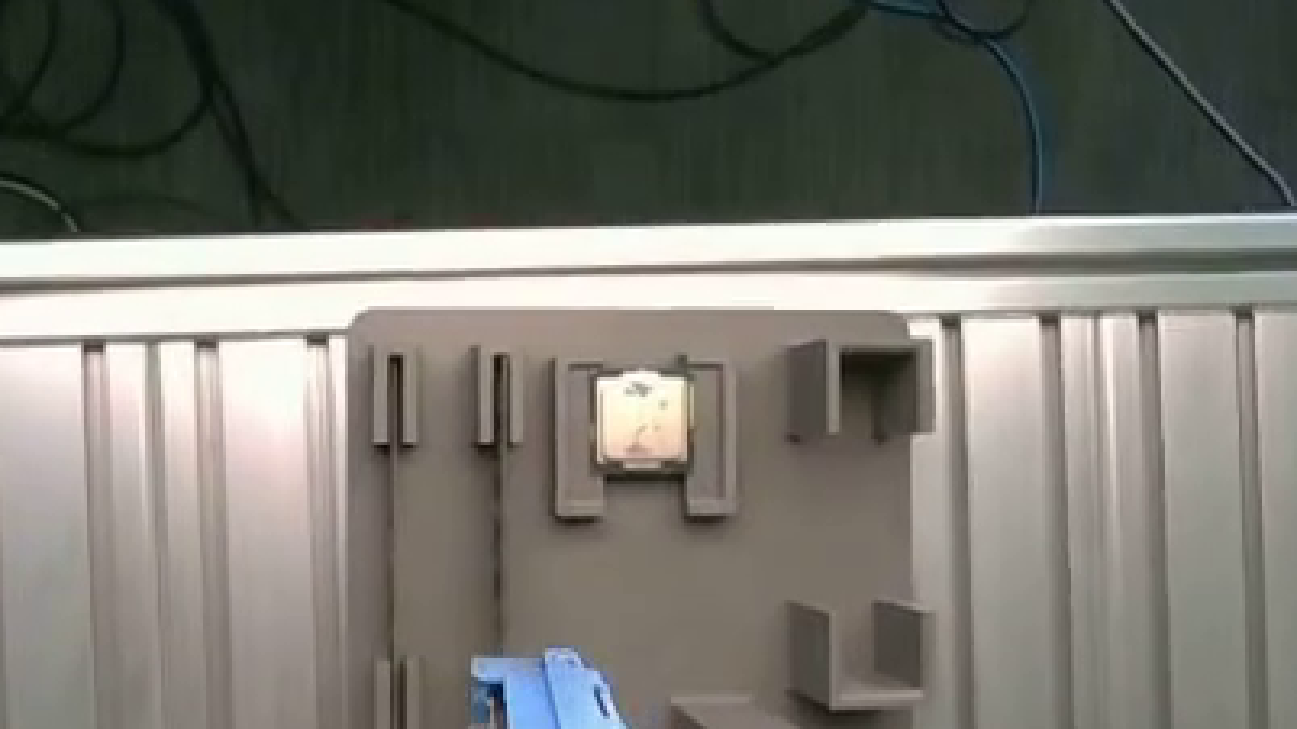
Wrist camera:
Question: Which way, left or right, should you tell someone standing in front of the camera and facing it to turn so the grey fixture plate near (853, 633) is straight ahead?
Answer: left

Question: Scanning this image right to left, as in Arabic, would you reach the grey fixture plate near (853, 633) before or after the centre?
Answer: before

